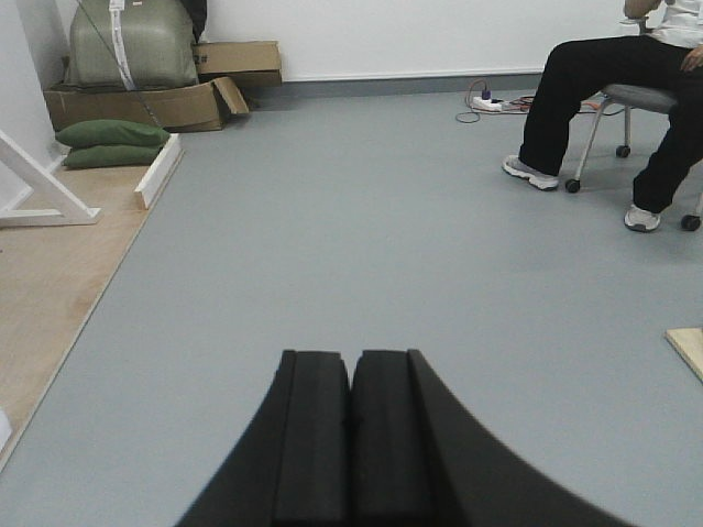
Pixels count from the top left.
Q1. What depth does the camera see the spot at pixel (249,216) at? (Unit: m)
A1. Approximately 2.139 meters.

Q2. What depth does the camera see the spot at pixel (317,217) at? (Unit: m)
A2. Approximately 2.117 meters.

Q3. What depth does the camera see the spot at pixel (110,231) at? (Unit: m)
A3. Approximately 2.020 meters.

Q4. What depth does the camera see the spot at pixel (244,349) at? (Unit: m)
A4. Approximately 1.488 meters.

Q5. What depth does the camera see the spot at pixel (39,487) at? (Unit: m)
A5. Approximately 1.145 meters.

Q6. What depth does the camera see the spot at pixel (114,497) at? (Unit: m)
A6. Approximately 1.126 meters.

